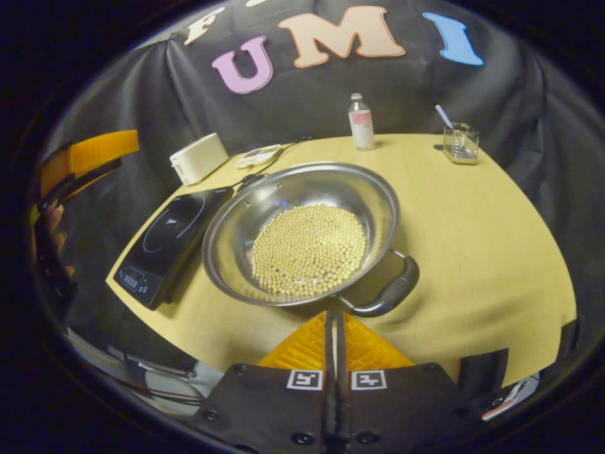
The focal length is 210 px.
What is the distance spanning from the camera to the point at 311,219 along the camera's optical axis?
339 mm

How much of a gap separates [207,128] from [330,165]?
830 millimetres

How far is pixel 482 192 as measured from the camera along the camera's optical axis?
0.936ft

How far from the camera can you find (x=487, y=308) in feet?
0.483

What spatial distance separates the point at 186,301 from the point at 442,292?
0.392m

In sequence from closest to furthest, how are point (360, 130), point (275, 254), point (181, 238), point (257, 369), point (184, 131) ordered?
point (257, 369), point (275, 254), point (181, 238), point (360, 130), point (184, 131)

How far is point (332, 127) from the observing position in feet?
2.215

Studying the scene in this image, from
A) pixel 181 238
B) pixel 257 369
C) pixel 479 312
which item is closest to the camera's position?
pixel 257 369

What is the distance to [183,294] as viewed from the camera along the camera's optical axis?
30.2 cm

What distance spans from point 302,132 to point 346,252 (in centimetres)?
65.8

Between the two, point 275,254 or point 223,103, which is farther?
point 223,103

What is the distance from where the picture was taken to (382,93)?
1.633 ft

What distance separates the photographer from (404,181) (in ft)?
1.235

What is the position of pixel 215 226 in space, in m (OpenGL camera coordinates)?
(-0.138, 0.002, -0.297)

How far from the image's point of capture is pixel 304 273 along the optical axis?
26.2 cm

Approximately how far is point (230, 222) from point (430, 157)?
1.661 ft

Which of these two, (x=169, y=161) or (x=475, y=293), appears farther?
(x=169, y=161)

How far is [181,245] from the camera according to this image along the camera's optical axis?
1.101ft

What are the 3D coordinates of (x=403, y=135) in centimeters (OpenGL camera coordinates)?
(34.1, 37.2, -58.2)

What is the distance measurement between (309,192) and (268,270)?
17.7 cm

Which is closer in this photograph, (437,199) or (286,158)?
(437,199)

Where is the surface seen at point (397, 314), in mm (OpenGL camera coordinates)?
(106, -115, -194)

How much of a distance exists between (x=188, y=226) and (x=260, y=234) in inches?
6.77
